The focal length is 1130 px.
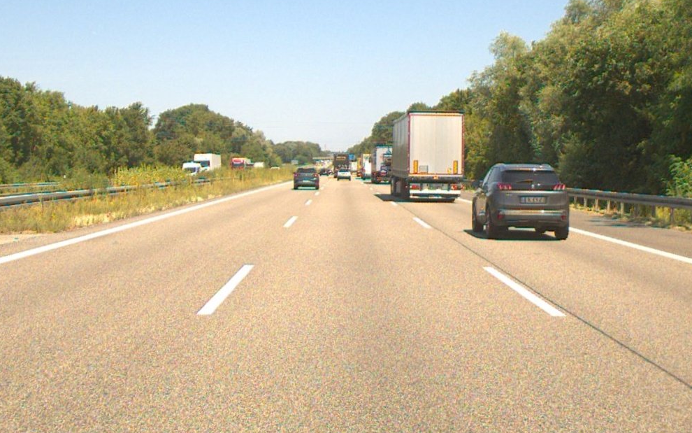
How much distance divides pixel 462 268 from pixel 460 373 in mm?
8795

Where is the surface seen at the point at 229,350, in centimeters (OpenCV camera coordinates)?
(-98, 107, 961)

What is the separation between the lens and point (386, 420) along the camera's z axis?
22.6 feet

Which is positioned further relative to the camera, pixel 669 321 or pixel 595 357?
pixel 669 321

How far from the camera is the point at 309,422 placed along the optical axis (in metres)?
6.78

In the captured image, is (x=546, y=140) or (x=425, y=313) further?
(x=546, y=140)

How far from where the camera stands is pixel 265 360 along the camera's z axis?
29.6ft

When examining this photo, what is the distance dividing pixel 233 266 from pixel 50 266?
275 centimetres

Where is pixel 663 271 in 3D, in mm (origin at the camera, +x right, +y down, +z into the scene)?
(4841, 796, 17155)

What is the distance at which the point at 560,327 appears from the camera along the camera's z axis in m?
10.9

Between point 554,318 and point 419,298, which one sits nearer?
point 554,318

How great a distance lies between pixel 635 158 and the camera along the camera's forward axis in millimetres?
49818

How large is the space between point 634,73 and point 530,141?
2879cm

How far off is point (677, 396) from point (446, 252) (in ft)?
42.7

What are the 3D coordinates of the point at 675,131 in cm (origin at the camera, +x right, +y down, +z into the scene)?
(1262, -312, 4292)

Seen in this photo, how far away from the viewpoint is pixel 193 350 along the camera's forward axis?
9.54m

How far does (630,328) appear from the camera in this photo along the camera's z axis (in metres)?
10.8

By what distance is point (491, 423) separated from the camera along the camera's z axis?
22.4 ft

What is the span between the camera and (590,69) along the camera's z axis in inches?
1986

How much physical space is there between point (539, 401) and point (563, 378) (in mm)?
750

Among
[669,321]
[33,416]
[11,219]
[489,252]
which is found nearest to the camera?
[33,416]

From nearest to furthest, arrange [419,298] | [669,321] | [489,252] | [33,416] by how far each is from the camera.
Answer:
[33,416] → [669,321] → [419,298] → [489,252]

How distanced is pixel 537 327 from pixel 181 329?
11.2 feet
